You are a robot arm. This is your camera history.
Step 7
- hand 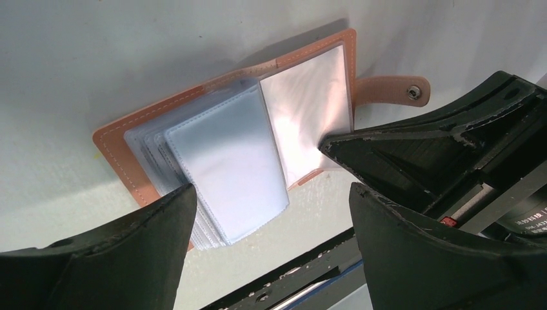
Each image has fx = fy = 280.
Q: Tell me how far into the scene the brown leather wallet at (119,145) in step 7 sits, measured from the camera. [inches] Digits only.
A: 5.5
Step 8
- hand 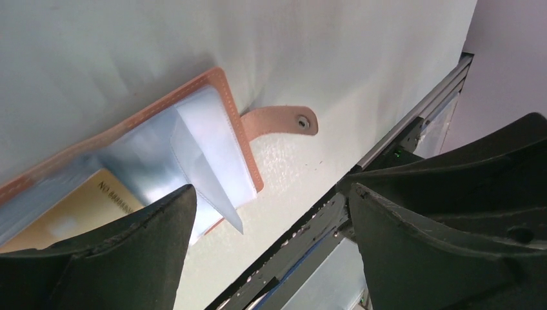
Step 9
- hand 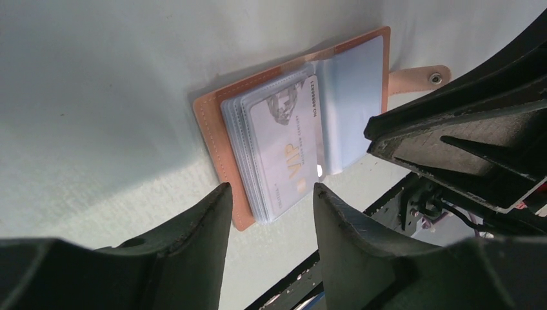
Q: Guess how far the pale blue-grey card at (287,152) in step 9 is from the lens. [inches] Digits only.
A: 7.2
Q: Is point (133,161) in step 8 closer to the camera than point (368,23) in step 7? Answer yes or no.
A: Yes.
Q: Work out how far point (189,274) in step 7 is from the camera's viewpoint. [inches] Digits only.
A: 8.3
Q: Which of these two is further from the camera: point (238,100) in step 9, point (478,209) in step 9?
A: point (478,209) in step 9
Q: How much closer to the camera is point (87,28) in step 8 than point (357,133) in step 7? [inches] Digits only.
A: 3.3
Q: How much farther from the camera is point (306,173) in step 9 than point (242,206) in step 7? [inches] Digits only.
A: 1.2
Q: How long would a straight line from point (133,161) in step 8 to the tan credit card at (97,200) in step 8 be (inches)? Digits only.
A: 1.1
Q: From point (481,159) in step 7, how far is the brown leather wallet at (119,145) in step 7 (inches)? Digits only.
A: 7.6
